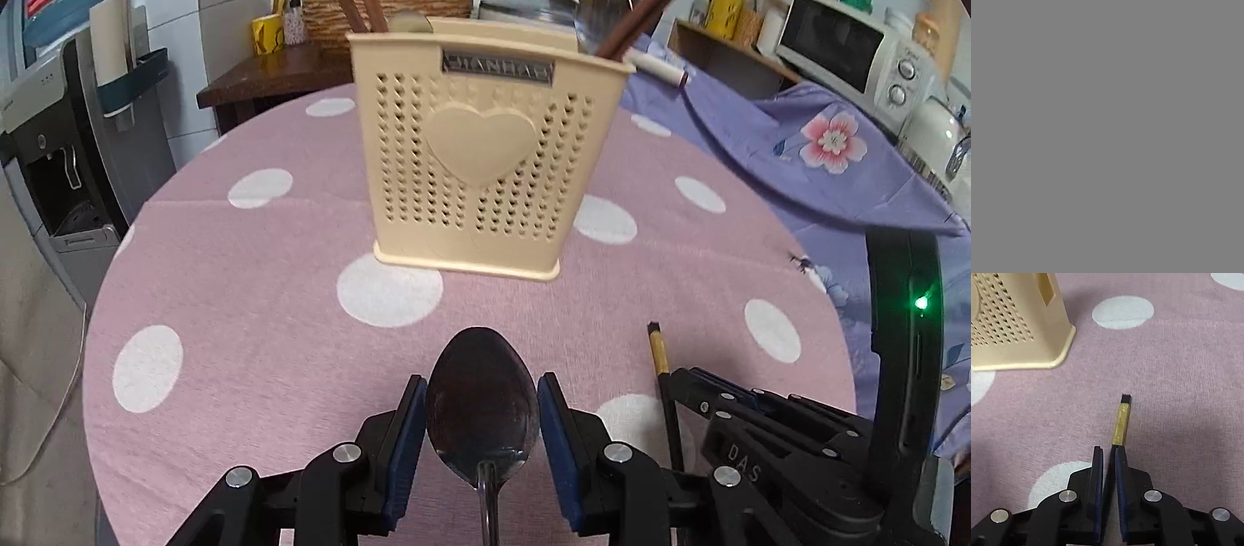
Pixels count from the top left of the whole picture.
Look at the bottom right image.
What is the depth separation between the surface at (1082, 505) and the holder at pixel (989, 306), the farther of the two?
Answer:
roughly 6.9 cm
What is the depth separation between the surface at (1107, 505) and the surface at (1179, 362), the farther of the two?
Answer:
roughly 4.9 cm
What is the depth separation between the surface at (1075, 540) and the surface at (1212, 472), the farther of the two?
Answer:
roughly 5.9 cm
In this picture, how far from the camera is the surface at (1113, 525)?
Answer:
roughly 12.5 cm
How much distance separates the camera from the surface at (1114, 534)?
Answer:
roughly 12.2 cm
